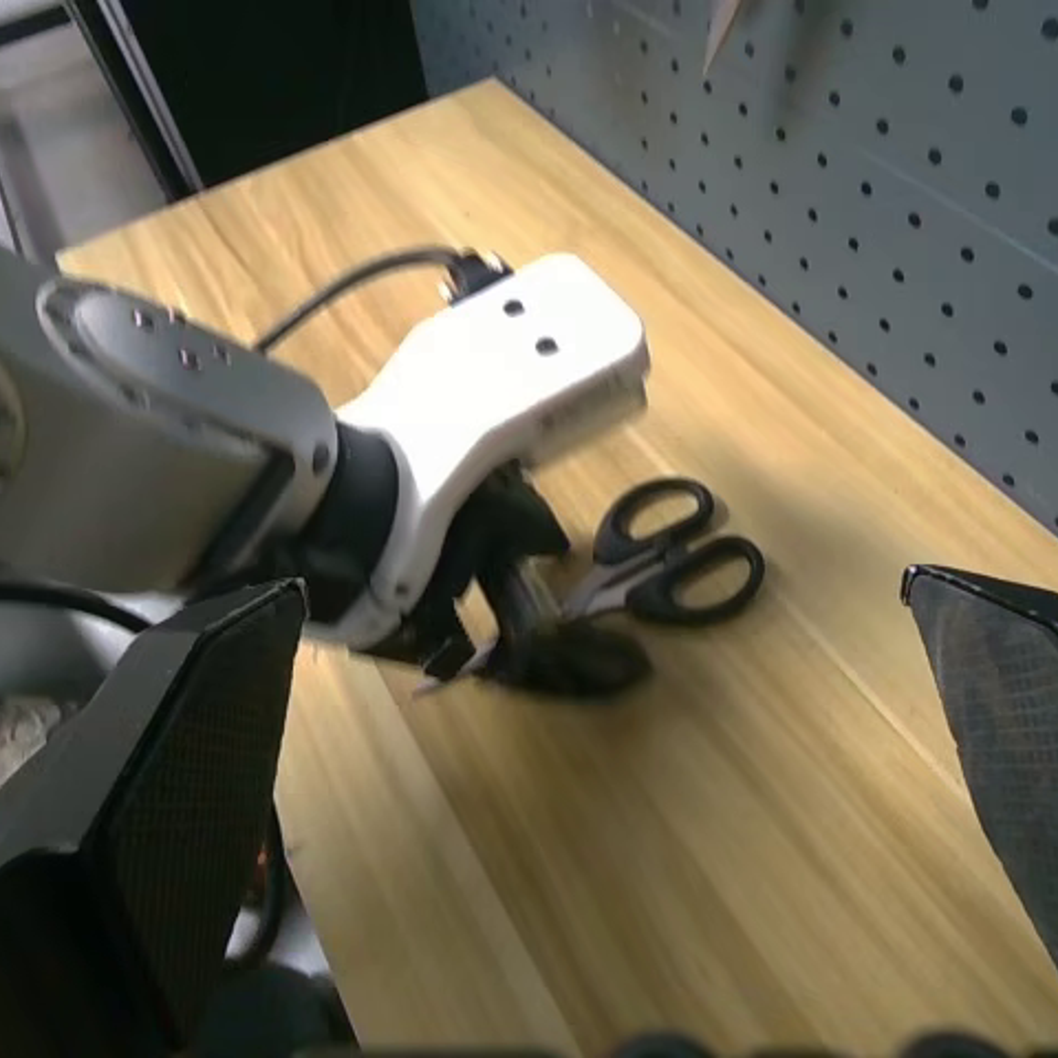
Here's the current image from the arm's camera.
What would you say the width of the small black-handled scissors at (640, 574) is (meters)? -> 0.062
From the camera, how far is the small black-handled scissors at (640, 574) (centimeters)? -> 32.5
